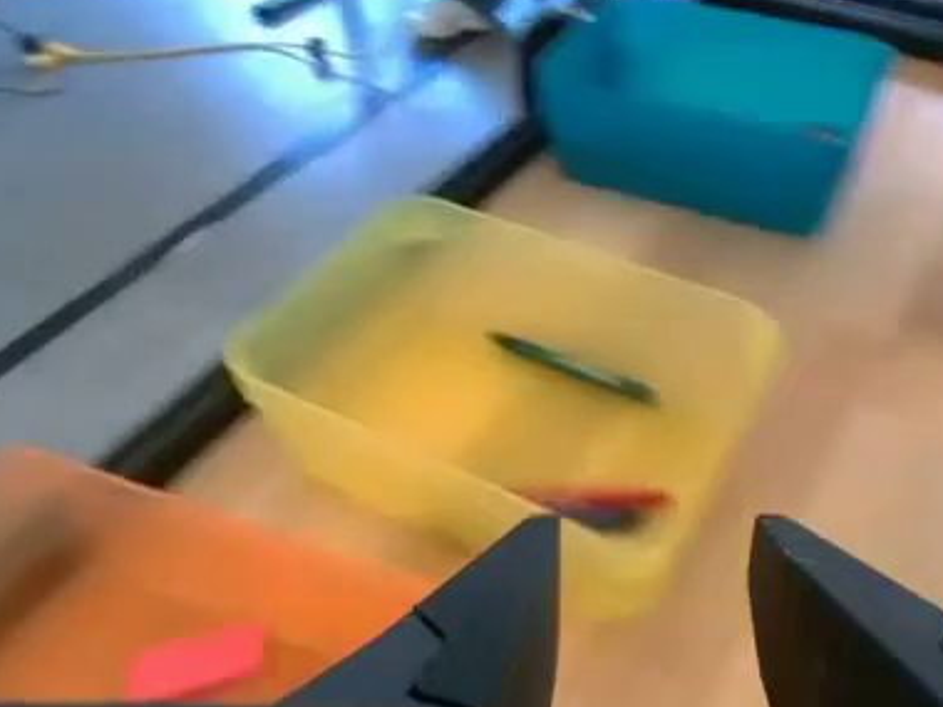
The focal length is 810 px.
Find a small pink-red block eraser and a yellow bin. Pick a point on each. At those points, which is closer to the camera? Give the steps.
Small pink-red block eraser: at (179, 668), depth ≈ 28.8 cm
Yellow bin: at (423, 420), depth ≈ 37.1 cm
Comparison: 28.8 < 37.1
Answer: small pink-red block eraser
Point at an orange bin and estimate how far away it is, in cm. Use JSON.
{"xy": [53, 566], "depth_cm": 30.9}
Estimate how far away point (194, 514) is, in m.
0.264
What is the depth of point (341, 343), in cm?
37.5
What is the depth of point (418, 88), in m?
2.365
